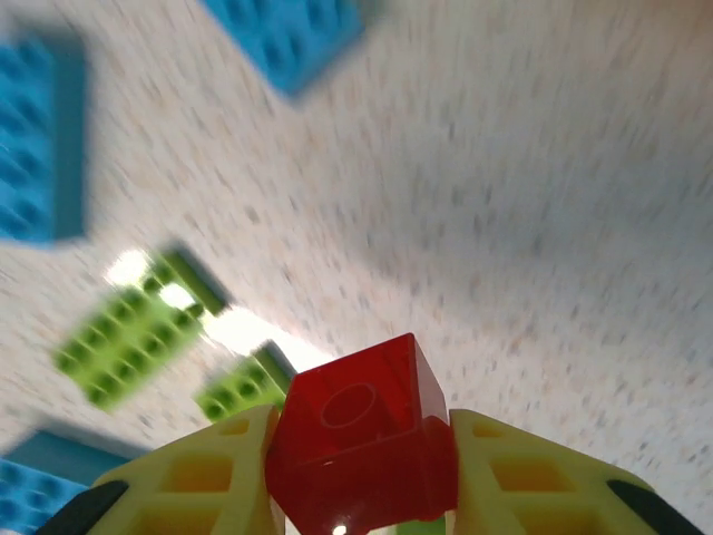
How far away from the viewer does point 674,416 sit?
0.15 meters

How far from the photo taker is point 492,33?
0.13m

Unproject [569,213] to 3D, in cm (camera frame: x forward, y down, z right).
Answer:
(14.3, -1.9, 7.0)

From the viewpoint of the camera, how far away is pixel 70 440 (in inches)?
7.19

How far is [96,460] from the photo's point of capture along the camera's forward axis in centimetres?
17.8

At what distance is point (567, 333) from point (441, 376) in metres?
0.05

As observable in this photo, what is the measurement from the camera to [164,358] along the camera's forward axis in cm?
15.8

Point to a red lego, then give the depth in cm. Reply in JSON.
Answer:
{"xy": [362, 429], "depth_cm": 7.6}

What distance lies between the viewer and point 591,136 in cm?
13.8

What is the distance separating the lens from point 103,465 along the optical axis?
177 millimetres

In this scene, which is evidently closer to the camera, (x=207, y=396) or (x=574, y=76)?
(x=574, y=76)

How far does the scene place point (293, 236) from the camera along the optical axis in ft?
0.51

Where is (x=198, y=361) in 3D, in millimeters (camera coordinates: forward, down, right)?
(169, 35, -62)

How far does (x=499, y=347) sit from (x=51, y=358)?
0.18 m

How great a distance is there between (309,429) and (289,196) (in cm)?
9.1

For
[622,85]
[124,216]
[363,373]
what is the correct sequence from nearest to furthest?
[363,373] → [622,85] → [124,216]

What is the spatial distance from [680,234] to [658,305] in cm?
2.5

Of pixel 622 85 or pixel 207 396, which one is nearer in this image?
pixel 622 85
